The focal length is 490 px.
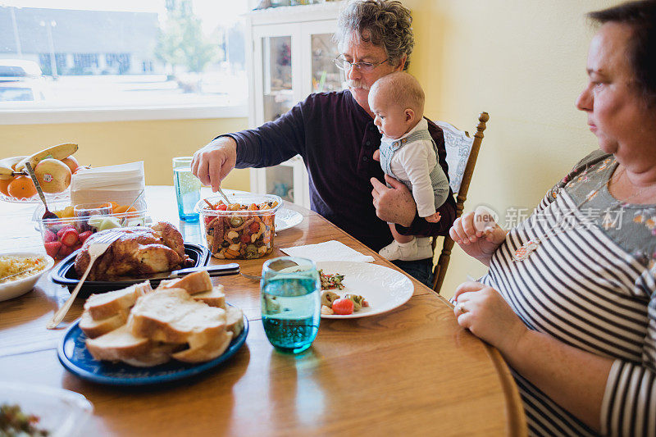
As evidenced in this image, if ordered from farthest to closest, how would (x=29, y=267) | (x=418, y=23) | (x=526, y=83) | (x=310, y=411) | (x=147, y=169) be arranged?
(x=147, y=169), (x=418, y=23), (x=526, y=83), (x=29, y=267), (x=310, y=411)

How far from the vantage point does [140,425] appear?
66cm

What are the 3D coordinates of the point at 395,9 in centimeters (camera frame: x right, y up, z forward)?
(25, 77, 180)

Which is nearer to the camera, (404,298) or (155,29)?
(404,298)

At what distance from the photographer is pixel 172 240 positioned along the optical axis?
115 cm

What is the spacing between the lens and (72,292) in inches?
38.9

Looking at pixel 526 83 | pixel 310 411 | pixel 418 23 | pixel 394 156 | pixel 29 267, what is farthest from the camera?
pixel 418 23

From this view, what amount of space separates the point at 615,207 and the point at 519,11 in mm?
1360

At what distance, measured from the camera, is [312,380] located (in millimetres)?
762

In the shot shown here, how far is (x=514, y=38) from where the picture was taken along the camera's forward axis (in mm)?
2098

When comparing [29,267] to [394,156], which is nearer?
[29,267]

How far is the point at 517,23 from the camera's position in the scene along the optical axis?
6.81 ft

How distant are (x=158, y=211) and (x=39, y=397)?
127cm

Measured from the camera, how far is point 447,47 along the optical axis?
262 centimetres

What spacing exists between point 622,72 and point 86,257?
3.74 ft

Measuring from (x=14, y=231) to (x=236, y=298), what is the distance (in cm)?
95

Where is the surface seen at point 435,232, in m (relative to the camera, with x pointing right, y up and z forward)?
(0.38, -0.05, 1.71)

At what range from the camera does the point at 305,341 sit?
83cm

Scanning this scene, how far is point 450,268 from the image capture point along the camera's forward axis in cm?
276

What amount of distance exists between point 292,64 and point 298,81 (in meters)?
0.12

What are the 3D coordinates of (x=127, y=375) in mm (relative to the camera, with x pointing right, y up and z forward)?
(-298, -233, 724)

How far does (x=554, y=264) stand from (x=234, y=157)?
3.47ft

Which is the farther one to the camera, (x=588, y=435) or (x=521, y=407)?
(x=588, y=435)
